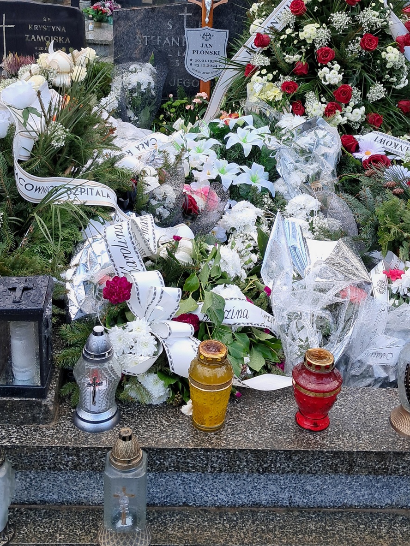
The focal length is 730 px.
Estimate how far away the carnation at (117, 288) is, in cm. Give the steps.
Endpoints: (102, 290), (131, 290)
True size ≈ 7.1 cm
Apparent size = 131 − 102 = 29 px
Distance = focal length × true size / apparent size = 730 × 7.1 / 29 = 178.7 cm
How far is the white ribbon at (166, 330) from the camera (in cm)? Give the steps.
Endpoints: (136, 271), (140, 372)
True size ≈ 25.2 cm
Apparent size = √((140 − 136)² + (372 − 271)²) = 101 px
Distance = focal length × true size / apparent size = 730 × 25.2 / 101 = 182.1 cm
